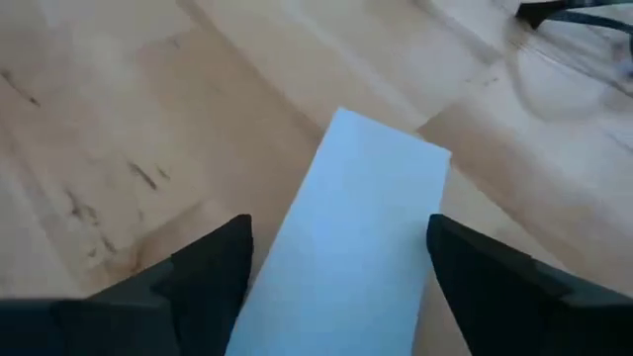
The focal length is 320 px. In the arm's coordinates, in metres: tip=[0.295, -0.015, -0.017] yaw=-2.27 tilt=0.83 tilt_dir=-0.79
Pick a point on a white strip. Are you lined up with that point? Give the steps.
White strip: at (355, 238)
Where the gripper would land if it went straight down: (346, 232)
Error right in the picture ≈ 0.003 m
Error up in the picture ≈ -0.002 m
Picture right, in the arm's axes = (cos(yaw), sin(yaw)) = (cos(-2.27), sin(-2.27)) = (-0.644, -0.765)
Picture up, in the arm's axes = (-sin(yaw), cos(yaw)) = (0.765, -0.644)
Move = error right · picture right + error up · picture up = 0.003 · (-0.644, -0.765) + (-0.002) · (0.765, -0.644) = (-0.003, -0.001) m
New position = tip + move = (0.295, -0.015) + (-0.003, -0.001) = (0.292, -0.016) m
Length of the move = √((-0.003)² + (-0.001)²) = 0.003 m
Lined up (within 0.02 m)? 0.003 < 0.02, so yes
